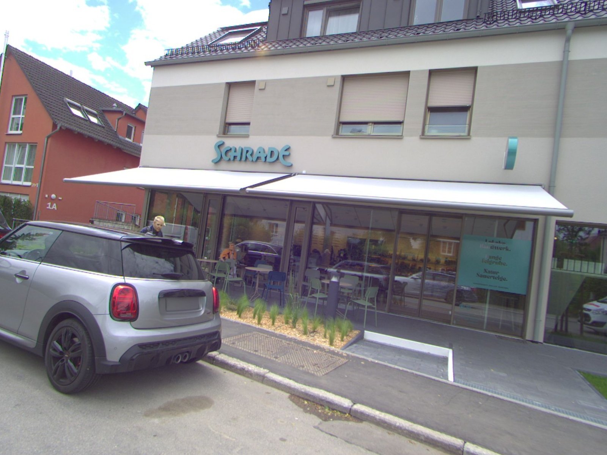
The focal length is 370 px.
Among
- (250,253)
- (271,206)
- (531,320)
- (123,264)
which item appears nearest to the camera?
(123,264)

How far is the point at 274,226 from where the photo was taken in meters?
18.9

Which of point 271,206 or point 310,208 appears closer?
point 310,208

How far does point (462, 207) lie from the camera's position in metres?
6.54

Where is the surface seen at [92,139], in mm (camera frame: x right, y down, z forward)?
(-12144, -4882, 21149)

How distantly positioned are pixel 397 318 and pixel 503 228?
15.0 feet

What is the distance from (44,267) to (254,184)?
573cm

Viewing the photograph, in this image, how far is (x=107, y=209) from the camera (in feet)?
73.6

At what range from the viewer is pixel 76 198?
67.3ft

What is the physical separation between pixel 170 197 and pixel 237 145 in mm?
3557

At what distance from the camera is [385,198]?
705cm

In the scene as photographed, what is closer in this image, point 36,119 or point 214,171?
point 214,171

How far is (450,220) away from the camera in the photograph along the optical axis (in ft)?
32.1

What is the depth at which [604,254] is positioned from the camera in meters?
9.94

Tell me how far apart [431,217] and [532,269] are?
2.50 m

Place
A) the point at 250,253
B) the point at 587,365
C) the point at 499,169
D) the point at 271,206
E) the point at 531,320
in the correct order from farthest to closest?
the point at 271,206
the point at 250,253
the point at 499,169
the point at 531,320
the point at 587,365

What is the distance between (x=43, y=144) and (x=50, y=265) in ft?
64.7

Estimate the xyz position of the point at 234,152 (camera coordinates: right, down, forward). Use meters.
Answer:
(-2.15, -2.25, 11.61)

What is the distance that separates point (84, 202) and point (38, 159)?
308 cm

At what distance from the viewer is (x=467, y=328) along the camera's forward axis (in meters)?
9.07

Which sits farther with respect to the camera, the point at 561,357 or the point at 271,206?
the point at 271,206

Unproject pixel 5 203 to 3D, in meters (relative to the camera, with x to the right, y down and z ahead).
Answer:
(-14.74, -1.17, 17.90)

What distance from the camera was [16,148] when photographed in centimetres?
2011
